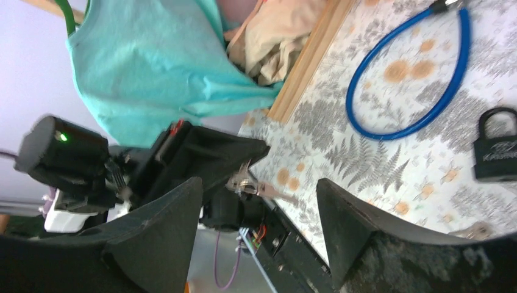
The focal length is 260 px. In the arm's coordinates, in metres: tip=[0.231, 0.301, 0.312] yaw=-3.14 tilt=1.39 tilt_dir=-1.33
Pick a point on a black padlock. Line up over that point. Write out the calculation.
Black padlock: pixel (496, 149)
Going straight down, the gripper lands at: (456, 222)
Error right in the picture ~ 0.064 m
Error up in the picture ~ 0.070 m
Picture right, in the arm's axes = (cos(yaw), sin(yaw)) = (cos(-3.14), sin(-3.14)) = (-1.000, -0.002)
Picture up, in the arm's axes = (-sin(yaw), cos(yaw)) = (0.002, -1.000)
Move = error right * picture right + error up * picture up = 0.064 * (-1.000, -0.002) + 0.070 * (0.002, -1.000) = (-0.064, -0.070) m
New position = tip + move = (0.231, 0.301) + (-0.064, -0.070) = (0.167, 0.231) m
Length of the move = sqrt((-0.064)**2 + (-0.070)**2) = 0.095 m
Already lined up (within 0.02 m)? 0.095 >= 0.02, so no
